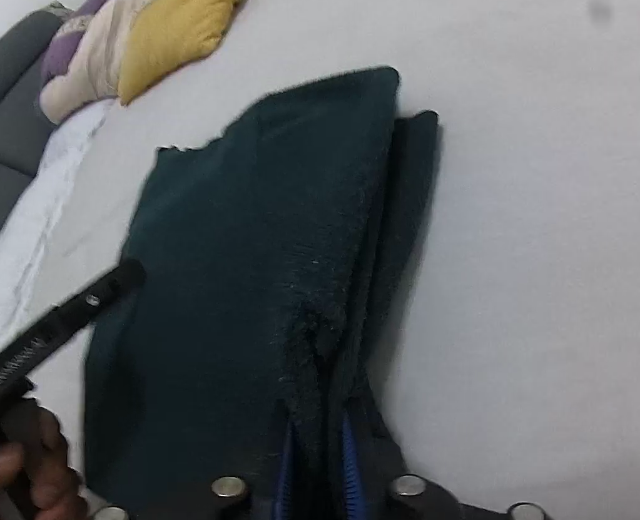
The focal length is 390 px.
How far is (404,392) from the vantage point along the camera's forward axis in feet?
0.453

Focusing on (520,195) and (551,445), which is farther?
(520,195)

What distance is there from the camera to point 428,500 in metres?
0.065

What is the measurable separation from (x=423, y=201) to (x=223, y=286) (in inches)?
4.33

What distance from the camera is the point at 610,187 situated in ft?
0.396

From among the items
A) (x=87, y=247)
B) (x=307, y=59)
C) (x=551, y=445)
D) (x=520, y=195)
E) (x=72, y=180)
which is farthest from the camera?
(x=72, y=180)

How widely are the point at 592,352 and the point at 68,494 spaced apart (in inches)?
11.48

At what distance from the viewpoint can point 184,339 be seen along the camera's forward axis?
20.5cm

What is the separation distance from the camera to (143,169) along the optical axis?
1.546 feet

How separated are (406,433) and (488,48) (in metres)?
0.218

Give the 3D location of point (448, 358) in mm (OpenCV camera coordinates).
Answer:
(47, 35, 134)

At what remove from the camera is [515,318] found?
12.5 centimetres

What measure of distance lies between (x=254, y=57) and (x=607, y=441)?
1.574ft

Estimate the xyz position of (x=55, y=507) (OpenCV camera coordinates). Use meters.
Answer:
(-0.171, 0.147, 0.168)

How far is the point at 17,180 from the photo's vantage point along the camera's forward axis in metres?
1.259

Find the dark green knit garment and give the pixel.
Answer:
(253, 237)

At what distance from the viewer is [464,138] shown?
0.177m

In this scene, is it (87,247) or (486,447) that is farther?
(87,247)
